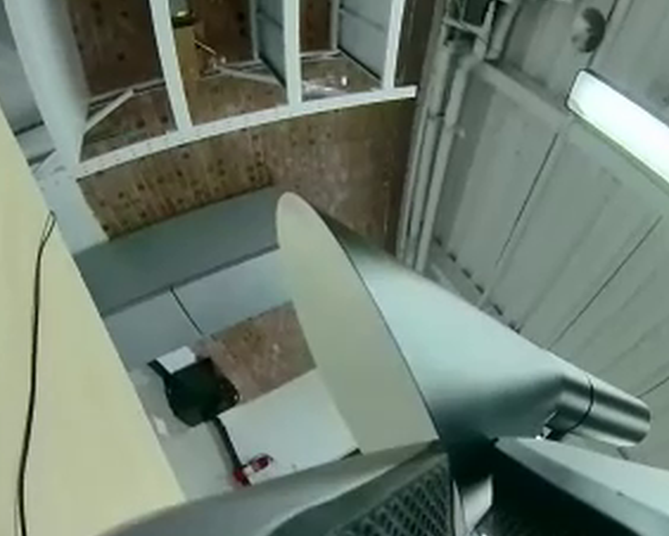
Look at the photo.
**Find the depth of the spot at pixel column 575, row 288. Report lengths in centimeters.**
201 cm

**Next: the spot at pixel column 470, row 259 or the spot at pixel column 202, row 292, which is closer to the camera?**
The spot at pixel column 202, row 292

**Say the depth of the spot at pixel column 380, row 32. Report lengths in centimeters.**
138 cm

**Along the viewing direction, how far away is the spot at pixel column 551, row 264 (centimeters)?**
215 cm

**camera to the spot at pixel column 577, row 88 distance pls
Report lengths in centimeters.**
118 cm

